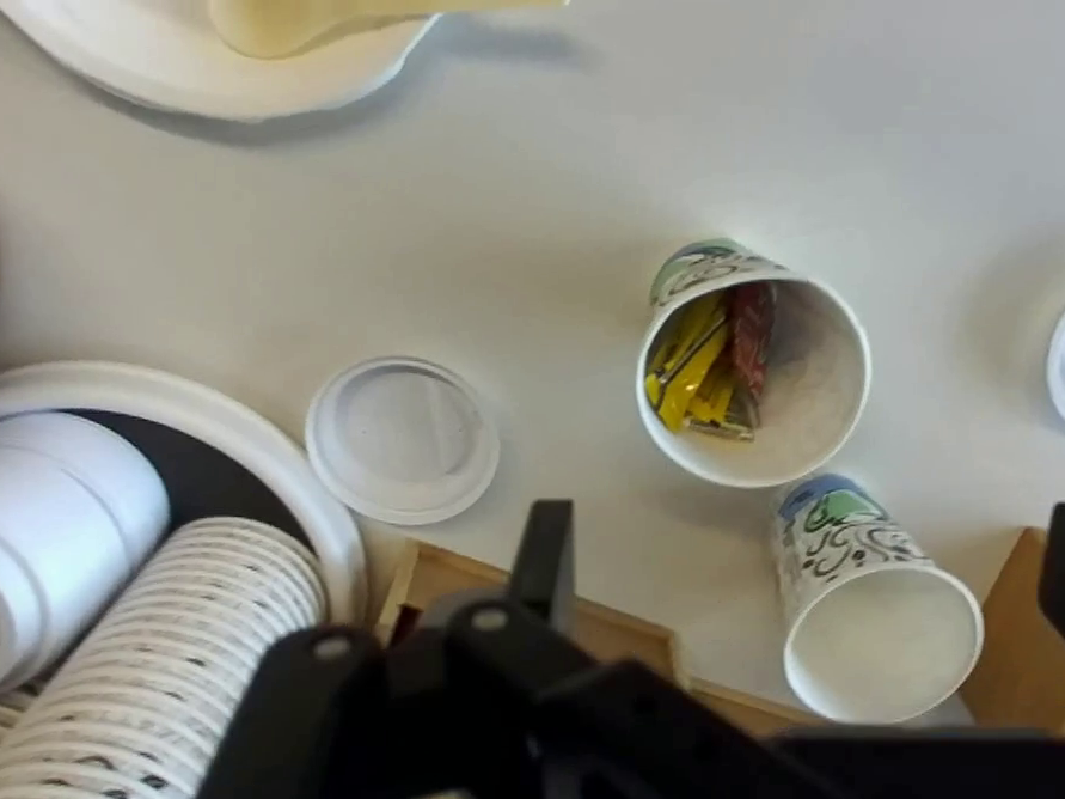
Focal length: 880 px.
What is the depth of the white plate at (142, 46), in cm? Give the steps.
Real size ≈ 13.8 cm
Edges: (40, 46), (395, 74)
Apparent size = √((395 − 40)² + (74 − 46)²) = 356 px
Depth = focal length × real size / apparent size = 880 × 13.8 / 356 = 34.1 cm
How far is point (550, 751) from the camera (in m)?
0.095
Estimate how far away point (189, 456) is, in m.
0.417
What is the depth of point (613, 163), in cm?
39.7
